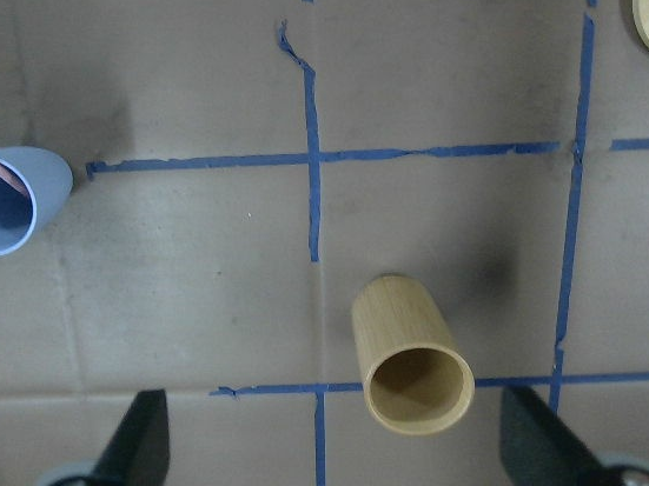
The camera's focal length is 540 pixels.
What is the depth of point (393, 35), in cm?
46.4
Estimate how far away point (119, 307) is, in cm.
53.3
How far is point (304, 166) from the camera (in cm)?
49.4
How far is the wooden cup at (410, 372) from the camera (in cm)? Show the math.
Physical size ≈ 13.7 cm
Endpoints: (365, 289), (441, 430)
Size in the image = √((441 - 365)² + (430 - 289)²) = 160 px
Depth = focal length · physical size / size in the image = 540 · 13.7 / 160 = 46.2 cm
